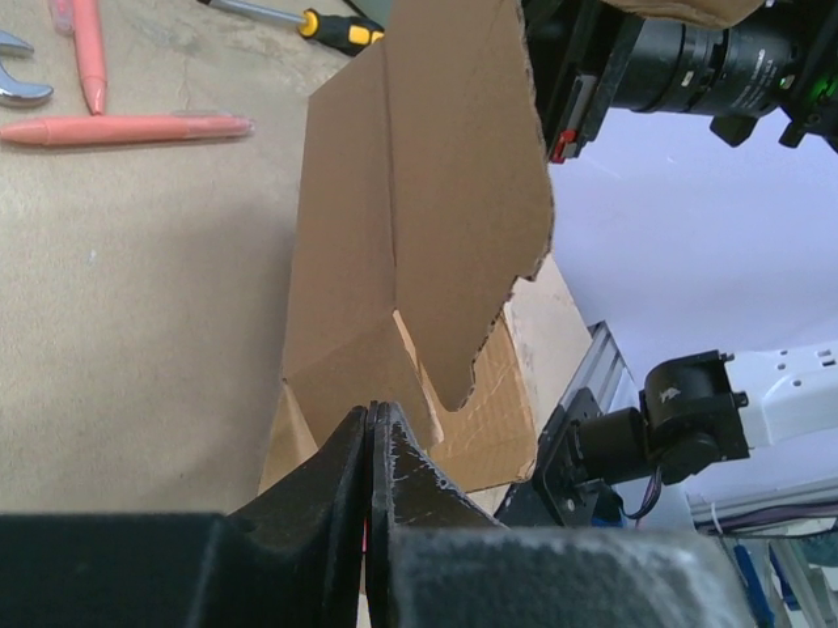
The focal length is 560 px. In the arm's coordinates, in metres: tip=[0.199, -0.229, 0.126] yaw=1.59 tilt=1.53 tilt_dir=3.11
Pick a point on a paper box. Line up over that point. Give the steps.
Paper box: pixel (362, 326)
Where the gripper would land: (150, 511)
Gap right in the image ~ -0.004 m
Gap up in the image ~ 0.027 m
Image right, in the arm's axes = (cos(yaw), sin(yaw)) = (cos(1.59), sin(1.59)) = (-0.019, 1.000)
Image up, in the arm's axes = (-sin(yaw), cos(yaw)) = (-1.000, -0.019)
Move = gap right * image right + gap up * image up = -0.004 * (-0.019, 1.000) + 0.027 * (-1.000, -0.019) = (-0.027, -0.005) m
New position = tip + move = (0.199, -0.229) + (-0.027, -0.005) = (0.172, -0.234) m
Length of the move = sqrt((-0.027)**2 + (-0.005)**2) = 0.027 m
Lined up already (within 0.02 m)? 0.027 >= 0.02, so no
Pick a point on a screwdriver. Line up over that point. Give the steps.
Screwdriver: pixel (346, 33)
Where the gripper would land: (150, 511)
Gap right in the image ~ 0.036 m
Gap up in the image ~ 0.388 m
Image right, in the arm's axes = (cos(yaw), sin(yaw)) = (cos(1.59), sin(1.59)) = (-0.019, 1.000)
Image up, in the arm's axes = (-sin(yaw), cos(yaw)) = (-1.000, -0.019)
Move = gap right * image right + gap up * image up = 0.036 * (-0.019, 1.000) + 0.388 * (-1.000, -0.019) = (-0.389, 0.029) m
New position = tip + move = (0.199, -0.229) + (-0.389, 0.029) = (-0.190, -0.200) m
Length of the move = sqrt((-0.389)**2 + 0.029**2) = 0.390 m
Lined up already (within 0.02 m)? 0.390 >= 0.02, so no
